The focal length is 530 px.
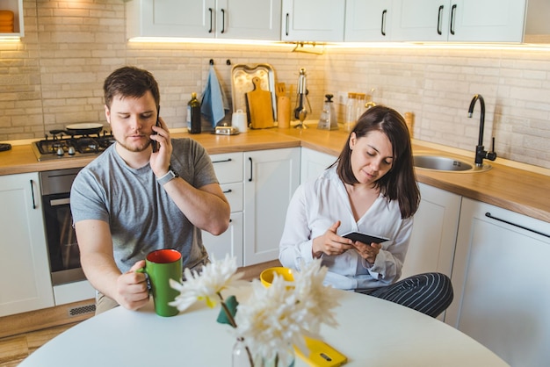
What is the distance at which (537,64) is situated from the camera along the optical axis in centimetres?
264

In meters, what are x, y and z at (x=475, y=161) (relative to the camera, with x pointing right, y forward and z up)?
(1.07, 2.83, 0.11)

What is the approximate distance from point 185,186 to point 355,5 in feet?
6.60

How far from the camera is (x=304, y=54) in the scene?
400 cm

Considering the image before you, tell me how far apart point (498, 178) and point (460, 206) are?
0.31 meters

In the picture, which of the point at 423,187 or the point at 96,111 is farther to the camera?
the point at 96,111

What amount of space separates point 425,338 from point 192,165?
1.05 meters

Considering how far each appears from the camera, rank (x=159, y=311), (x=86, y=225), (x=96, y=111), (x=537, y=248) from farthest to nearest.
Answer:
(x=96, y=111) > (x=537, y=248) > (x=86, y=225) > (x=159, y=311)

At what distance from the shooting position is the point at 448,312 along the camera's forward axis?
101 inches

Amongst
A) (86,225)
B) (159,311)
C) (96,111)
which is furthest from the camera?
(96,111)

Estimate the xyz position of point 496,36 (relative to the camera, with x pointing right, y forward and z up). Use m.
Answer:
(1.03, 2.46, 0.68)

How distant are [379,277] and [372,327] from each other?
521 millimetres

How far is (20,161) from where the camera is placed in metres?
2.68

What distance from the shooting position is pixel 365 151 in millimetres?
1877

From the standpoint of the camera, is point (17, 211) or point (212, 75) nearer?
point (17, 211)

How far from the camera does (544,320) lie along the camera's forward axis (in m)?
2.15

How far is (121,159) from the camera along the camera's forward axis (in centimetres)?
183

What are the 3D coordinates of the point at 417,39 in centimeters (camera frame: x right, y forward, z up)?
(76, 283, 77)

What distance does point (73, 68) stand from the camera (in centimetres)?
318

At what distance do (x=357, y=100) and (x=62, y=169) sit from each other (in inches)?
79.6

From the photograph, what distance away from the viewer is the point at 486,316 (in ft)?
7.84

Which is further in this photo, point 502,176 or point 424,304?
point 502,176

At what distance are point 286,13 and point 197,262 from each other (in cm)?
211
